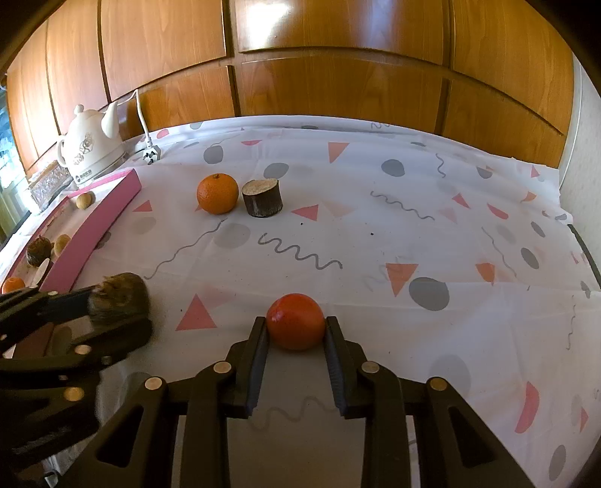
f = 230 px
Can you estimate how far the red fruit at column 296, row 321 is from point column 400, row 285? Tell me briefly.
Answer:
~7.9 cm
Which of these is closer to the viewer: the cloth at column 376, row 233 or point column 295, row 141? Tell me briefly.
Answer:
The cloth at column 376, row 233 is closest.
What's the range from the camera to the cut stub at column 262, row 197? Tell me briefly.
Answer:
Its depth is about 18.6 cm.
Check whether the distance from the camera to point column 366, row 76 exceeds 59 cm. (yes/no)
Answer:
No
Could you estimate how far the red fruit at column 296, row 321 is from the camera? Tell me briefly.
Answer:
Roughly 10.4 cm.
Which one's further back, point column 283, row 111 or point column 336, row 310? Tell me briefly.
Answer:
My answer is point column 283, row 111.
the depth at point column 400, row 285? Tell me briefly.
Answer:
Somewhere near 14.1 cm.
